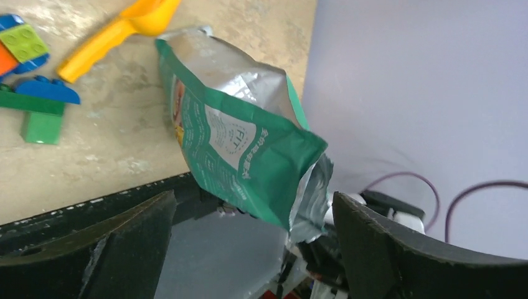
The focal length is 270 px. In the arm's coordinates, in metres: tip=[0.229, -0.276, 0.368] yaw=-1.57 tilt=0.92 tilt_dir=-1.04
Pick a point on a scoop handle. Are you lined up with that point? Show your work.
Scoop handle: pixel (117, 30)
Where the gripper would land if lowered straight down: (70, 99)
Offset right in the picture ≈ 0.074 m
Offset up in the picture ≈ 0.081 m
Picture right, in the arm's axes = (cos(yaw), sin(yaw)) = (cos(-1.57), sin(-1.57)) = (0.001, -1.000)
Picture up, in the arm's axes = (-sin(yaw), cos(yaw)) = (1.000, 0.001)
Move = offset right * picture right + offset up * picture up = 0.074 * (0.001, -1.000) + 0.081 * (1.000, 0.001) = (0.081, -0.074) m
Target = tip + move = (0.229, -0.276) + (0.081, -0.074) = (0.310, -0.350) m
Length of the move = sqrt(0.081^2 + (-0.074)^2) = 0.110 m
Lined up (within 0.02 m)? 0.110 >= 0.02, so no
